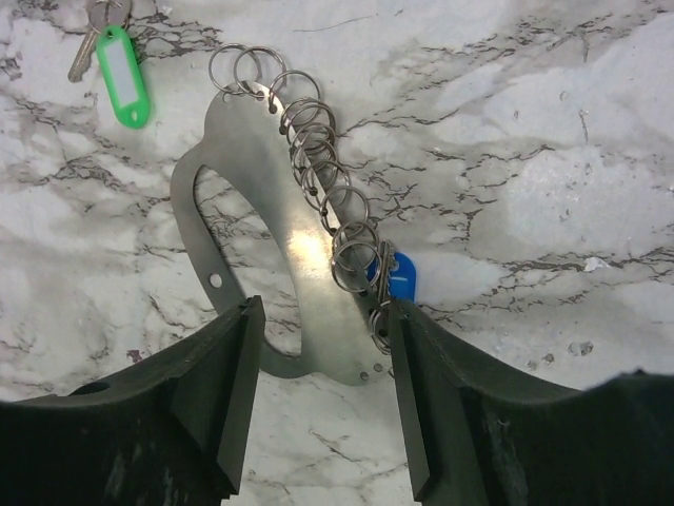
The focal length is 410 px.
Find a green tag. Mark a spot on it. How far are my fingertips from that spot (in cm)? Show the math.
Where the fingertips would meet: pixel (324, 310), depth ~ 14.9 cm
Green tag: pixel (116, 55), depth ~ 20.0 cm
Ahead = object depth - fingertip depth = 20.0 - 14.9 = 5.1 cm
Right of the fingertips ~ -10.4 cm
Down from the fingertips ~ -11.8 cm
Straight-line distance = sqrt(ahead**2 + right**2 + down**2) = sqrt(5.1**2 + (-10.4)**2 + (-11.8)**2) = 16.5 cm
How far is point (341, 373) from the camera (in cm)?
20.1
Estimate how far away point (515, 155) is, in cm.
17.1
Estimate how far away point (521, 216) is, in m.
0.17
